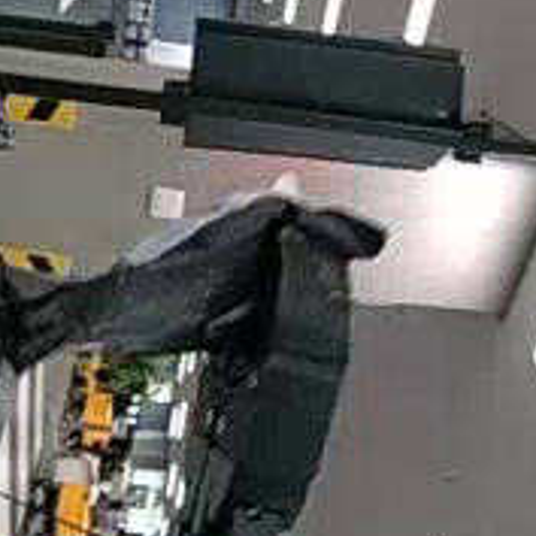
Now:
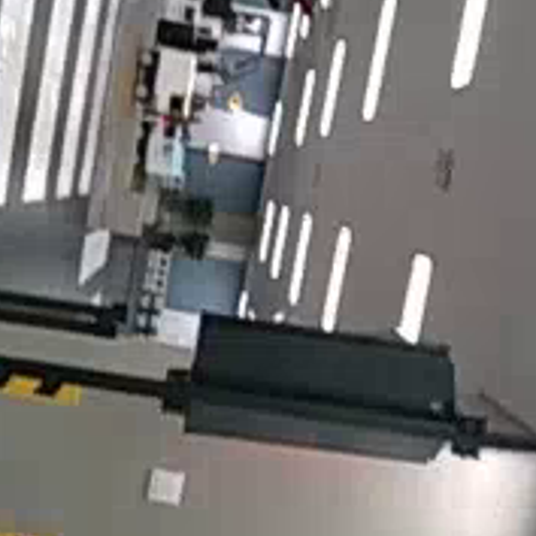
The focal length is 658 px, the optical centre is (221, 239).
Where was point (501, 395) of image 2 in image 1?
[500, 115]
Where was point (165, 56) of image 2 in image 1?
out of view
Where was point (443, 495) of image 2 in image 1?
[432, 204]
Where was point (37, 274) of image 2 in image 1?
[15, 0]
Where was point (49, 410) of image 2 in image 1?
[48, 134]
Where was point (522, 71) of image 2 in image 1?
out of view
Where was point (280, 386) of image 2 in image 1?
[282, 95]
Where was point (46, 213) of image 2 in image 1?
out of view
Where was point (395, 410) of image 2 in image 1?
[399, 117]
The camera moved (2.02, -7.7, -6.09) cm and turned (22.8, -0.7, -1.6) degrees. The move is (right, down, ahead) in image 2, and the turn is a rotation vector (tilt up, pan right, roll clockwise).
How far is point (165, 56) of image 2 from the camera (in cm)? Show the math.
Same point in image 1: out of view, so can't triangulate
Depth ≈ 871.2 cm
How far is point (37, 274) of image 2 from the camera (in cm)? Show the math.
Same point in image 1: (15, 0)
Lens distortion: small
With the camera's turn undone = (15, 0) rotated by (-22.8, 0.7, 1.6) degrees = (39, 267)
Parallax in y = 267 − 274 = -7 px, too small to triangulate
Depth ≈ 496.8 cm
